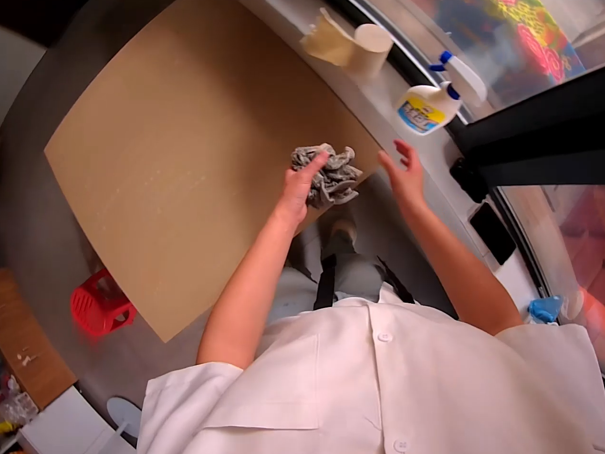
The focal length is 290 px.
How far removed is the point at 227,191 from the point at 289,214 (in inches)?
16.02

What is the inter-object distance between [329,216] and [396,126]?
0.784 metres

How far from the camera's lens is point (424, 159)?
0.604 metres

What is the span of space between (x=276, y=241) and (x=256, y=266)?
0.172ft

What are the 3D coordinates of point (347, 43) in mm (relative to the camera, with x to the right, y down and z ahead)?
(86, -357, 487)

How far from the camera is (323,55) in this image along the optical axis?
54.1cm

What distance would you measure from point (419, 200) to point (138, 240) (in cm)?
79.7

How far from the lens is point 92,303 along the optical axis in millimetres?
1056

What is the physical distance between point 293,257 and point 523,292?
92.4cm

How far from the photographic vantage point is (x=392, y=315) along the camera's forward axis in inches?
10.47

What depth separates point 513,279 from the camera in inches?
23.65

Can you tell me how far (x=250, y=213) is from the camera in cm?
79.8

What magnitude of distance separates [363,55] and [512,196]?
0.482 m

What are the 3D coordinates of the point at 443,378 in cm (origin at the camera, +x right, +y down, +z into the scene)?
(10.7, 11.5, 18.3)

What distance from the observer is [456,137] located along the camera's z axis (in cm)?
58.3

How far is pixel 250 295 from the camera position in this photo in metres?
0.361

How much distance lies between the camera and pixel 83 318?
109.0cm

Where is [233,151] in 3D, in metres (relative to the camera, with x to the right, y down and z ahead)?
(-0.188, -0.205, 0.765)
